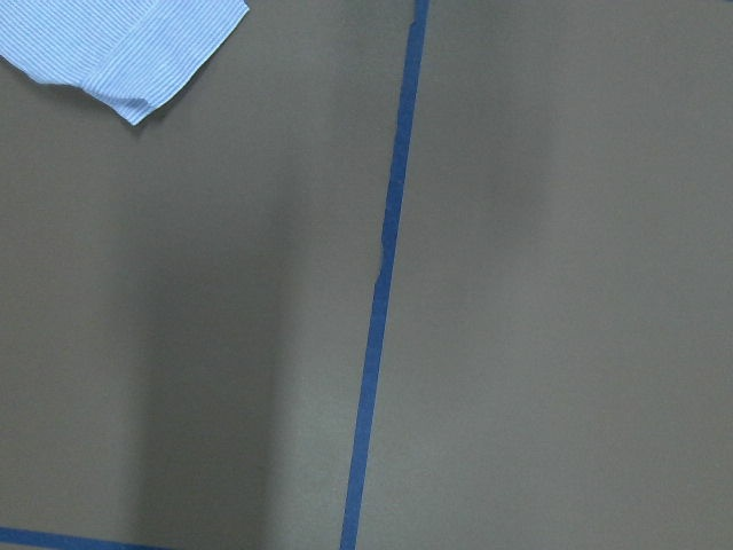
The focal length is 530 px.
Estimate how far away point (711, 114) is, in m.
0.326
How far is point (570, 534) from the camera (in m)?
0.339
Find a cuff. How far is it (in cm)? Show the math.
Pixel: (174, 39)
Edges: (137, 21), (194, 73)
Apparent span = √((194 - 137)² + (73 - 21)²) = 77 px
True span ≈ 4.6 cm
Distance = focal length · true span / apparent span = 530 · 4.6 / 77 = 31.7 cm
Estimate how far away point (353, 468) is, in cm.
33.6
